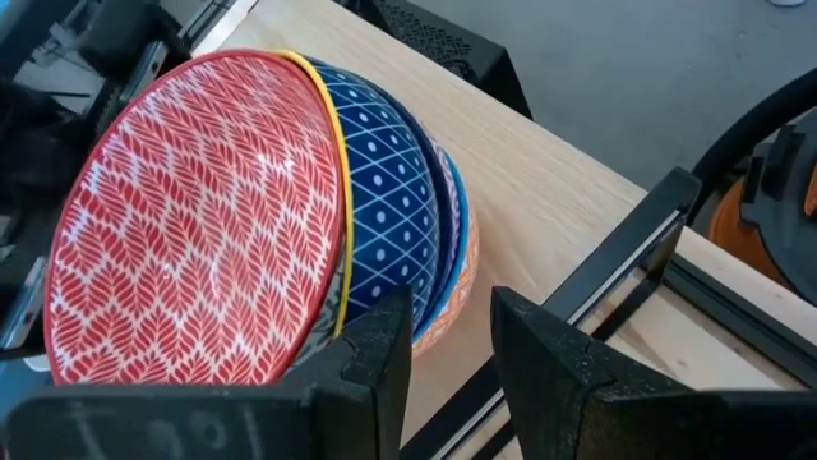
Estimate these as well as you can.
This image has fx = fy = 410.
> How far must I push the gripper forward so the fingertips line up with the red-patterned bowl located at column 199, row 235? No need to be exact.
The fingertips would come level with the red-patterned bowl located at column 199, row 235 after a forward move of 5 cm.
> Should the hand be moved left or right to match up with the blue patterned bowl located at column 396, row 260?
In this image, the blue patterned bowl located at column 396, row 260 sits on the gripper's left.
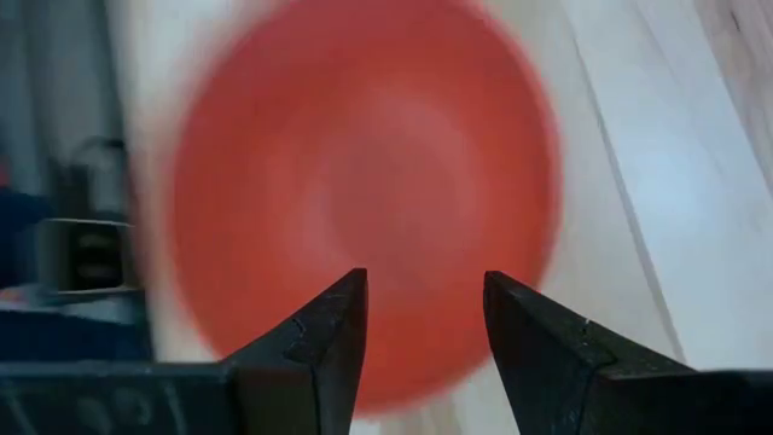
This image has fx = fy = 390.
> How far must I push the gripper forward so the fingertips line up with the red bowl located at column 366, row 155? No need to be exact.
The fingertips would come level with the red bowl after a forward move of 9 cm.
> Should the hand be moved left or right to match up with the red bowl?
In this image, the red bowl sits on the gripper's left.
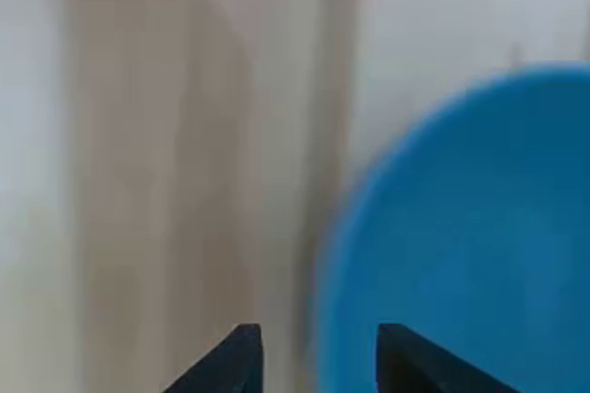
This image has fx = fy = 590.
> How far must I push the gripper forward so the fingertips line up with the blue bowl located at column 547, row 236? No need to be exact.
The fingertips would come level with the blue bowl after a forward move of 13 cm.
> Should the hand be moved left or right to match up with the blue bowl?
In this image, the blue bowl sits on the gripper's right.
